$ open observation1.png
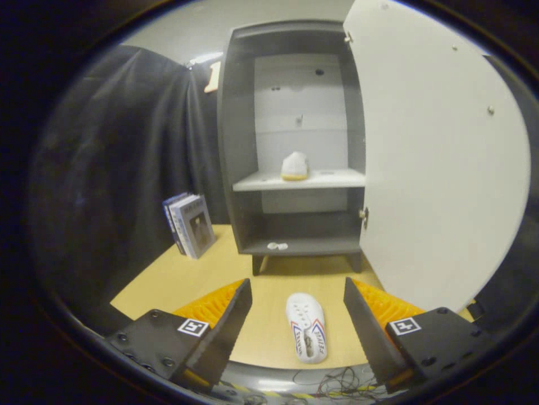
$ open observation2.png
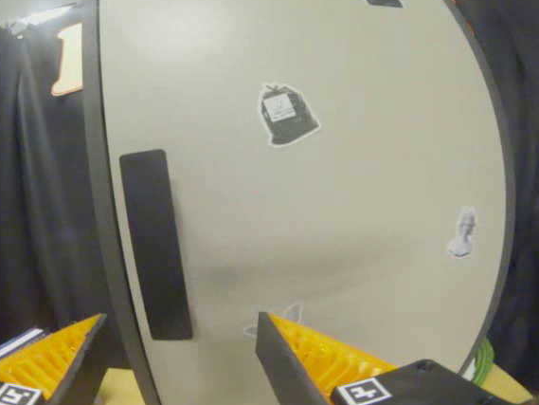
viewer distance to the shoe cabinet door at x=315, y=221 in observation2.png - 226 mm
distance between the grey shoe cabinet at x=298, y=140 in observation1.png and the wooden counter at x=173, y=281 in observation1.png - 726 mm
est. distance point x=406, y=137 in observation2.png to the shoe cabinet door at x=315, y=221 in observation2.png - 107 mm
